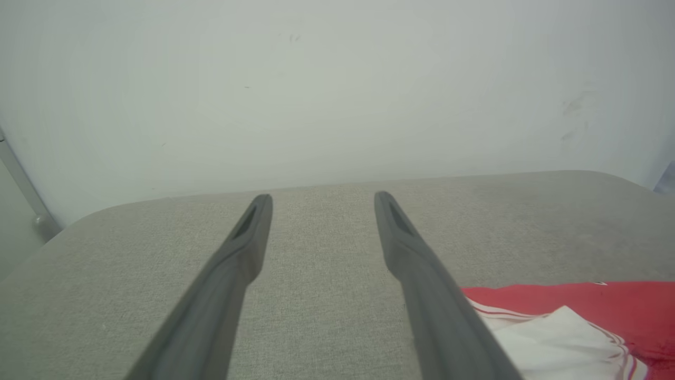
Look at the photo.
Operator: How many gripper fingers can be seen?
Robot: There are two gripper fingers.
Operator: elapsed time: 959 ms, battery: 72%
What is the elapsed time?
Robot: The elapsed time is 959 ms.
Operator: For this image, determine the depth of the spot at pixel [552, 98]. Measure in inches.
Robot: 25.8
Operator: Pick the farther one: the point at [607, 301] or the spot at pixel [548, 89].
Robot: spot at pixel [548, 89]
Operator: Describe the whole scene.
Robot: Two grey gripper fingers reach out over a wide grey surface with a pale wall behind it. Red and white cloth lies at the lower right, partly hidden by one finger. The rest of the surface is mostly bare.
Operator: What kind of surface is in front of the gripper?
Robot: A plain grey, fabric-like surface
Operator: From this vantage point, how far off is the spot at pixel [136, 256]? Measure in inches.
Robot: 12.6
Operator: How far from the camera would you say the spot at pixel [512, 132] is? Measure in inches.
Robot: 27.0
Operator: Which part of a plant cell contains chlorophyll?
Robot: Chlorophyll is found in the chloroplasts.
